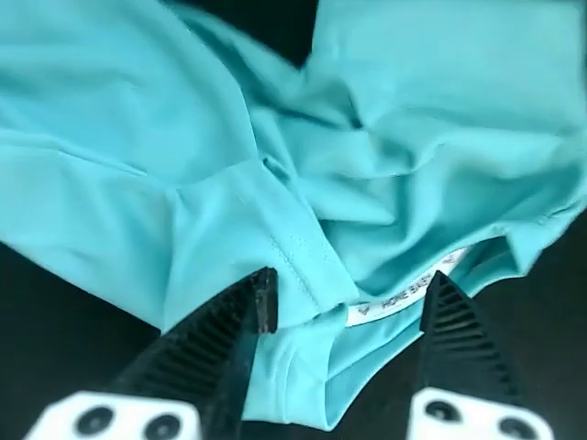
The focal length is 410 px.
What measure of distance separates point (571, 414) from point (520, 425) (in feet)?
0.68

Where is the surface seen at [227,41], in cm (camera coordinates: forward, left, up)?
(17.8, 3.2, 7.7)

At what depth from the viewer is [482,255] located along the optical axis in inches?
7.68

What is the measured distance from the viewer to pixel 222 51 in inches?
7.05

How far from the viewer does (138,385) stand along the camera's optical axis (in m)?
0.08

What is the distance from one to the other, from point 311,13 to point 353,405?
0.20m

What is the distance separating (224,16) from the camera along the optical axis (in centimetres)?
20.0

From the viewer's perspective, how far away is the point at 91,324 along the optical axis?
22.1cm

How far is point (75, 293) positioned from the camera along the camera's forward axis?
0.721 feet

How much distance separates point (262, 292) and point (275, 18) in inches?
5.53

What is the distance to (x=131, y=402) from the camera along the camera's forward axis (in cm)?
7.5

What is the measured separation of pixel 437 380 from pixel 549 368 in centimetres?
18.4

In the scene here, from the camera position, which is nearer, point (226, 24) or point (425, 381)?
point (425, 381)

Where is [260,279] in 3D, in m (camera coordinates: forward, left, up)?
(0.130, 0.013, -0.018)

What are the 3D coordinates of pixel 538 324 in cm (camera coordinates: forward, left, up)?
(22.2, -12.7, -5.6)

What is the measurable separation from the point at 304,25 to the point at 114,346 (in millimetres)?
193

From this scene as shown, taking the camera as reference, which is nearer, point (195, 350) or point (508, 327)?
point (195, 350)

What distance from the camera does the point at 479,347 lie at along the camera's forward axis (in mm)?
92

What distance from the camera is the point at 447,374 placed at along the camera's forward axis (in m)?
0.09

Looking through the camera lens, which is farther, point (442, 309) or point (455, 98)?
point (455, 98)

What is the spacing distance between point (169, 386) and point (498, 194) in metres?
0.16
